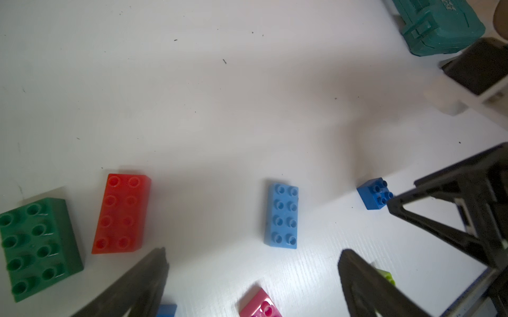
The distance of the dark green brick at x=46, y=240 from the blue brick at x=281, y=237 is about 0.200 metres.
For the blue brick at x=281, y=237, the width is 0.035 metres.
